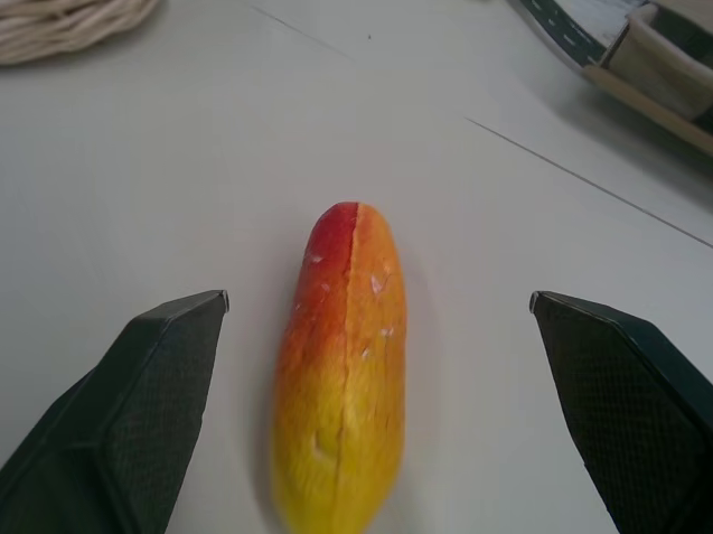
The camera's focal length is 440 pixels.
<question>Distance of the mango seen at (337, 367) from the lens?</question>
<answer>13.1 centimetres</answer>
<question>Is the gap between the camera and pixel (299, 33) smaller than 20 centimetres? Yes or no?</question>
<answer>no</answer>
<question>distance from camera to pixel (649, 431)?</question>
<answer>6.4 centimetres</answer>
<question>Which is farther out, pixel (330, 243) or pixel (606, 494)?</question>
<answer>pixel (330, 243)</answer>
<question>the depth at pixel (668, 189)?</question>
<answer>30.8 centimetres</answer>
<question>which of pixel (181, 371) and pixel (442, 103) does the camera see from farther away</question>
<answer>pixel (442, 103)</answer>
